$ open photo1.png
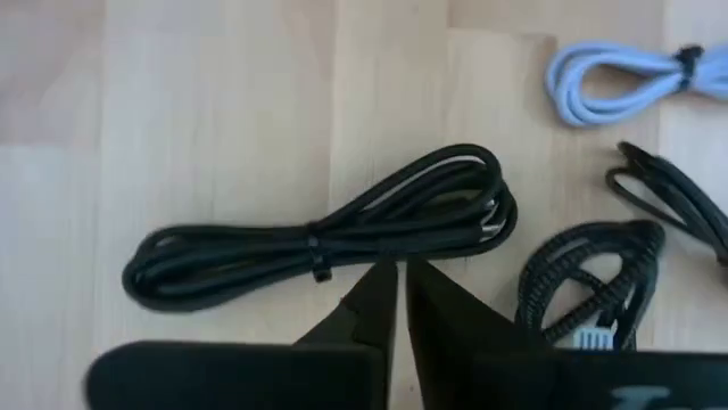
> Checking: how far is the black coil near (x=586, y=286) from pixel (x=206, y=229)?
16.0 cm.
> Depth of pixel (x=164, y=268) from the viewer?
13.7 cm.
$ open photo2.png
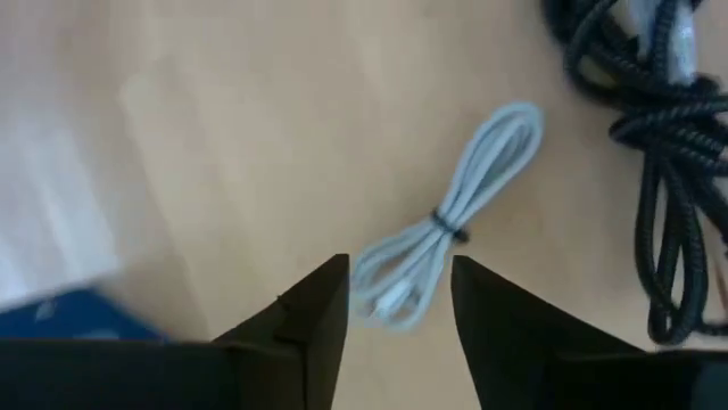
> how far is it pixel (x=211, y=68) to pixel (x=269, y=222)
8.9 cm.
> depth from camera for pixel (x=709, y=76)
13.5 cm.
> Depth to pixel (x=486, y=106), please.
15.9 cm.
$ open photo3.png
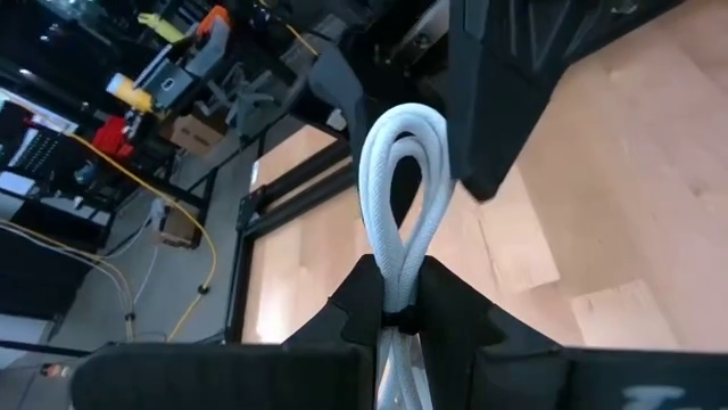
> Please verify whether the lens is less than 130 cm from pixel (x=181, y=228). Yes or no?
No.
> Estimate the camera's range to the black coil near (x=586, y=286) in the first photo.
15.8 cm.
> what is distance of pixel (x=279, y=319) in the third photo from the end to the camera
15.3 cm.
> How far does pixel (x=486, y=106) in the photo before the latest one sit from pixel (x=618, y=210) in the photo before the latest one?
6.9 cm.
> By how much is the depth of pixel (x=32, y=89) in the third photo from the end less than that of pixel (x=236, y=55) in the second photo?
4.2 cm.
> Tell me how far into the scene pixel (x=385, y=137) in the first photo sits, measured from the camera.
15.7 cm.
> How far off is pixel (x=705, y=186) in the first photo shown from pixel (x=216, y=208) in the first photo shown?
21.6 cm.
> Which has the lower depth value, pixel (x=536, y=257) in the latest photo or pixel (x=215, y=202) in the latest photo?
Pixel (x=536, y=257) in the latest photo.
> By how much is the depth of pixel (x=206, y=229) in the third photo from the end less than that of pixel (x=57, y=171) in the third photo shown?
175.3 cm.
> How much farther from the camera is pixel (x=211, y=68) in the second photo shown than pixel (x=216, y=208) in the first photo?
4.5 cm.
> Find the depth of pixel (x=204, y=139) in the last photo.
330.6 cm.
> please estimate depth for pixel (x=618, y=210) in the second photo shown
14.9 cm.
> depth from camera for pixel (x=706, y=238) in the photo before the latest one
14.0 cm.
